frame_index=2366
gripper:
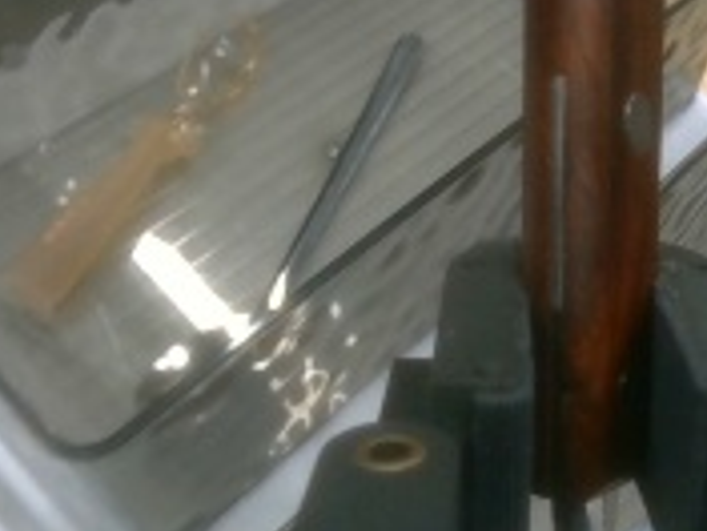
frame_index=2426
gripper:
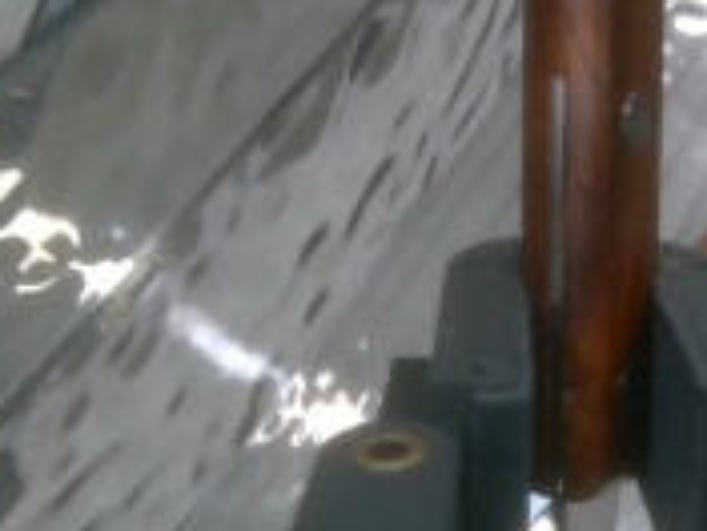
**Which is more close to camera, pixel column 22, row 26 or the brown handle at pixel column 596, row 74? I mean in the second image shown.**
The brown handle at pixel column 596, row 74

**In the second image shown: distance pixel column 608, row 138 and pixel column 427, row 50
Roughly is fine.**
10 centimeters

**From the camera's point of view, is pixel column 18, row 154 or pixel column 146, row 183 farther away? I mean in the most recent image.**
Pixel column 146, row 183

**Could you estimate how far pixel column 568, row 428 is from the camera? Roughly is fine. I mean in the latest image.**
9 centimeters

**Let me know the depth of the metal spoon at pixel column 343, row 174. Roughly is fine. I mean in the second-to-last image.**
31 centimeters

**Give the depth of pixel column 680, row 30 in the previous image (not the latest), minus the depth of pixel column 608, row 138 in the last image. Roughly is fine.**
19 centimeters

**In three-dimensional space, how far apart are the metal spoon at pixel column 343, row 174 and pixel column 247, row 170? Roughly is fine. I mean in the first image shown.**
3 centimeters

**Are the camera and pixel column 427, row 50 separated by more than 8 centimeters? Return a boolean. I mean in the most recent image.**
True

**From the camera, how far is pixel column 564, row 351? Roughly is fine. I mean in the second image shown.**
9 centimeters

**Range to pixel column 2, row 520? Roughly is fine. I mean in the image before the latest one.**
26 centimeters

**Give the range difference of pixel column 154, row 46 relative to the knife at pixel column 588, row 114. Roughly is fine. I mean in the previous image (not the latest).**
25 centimeters

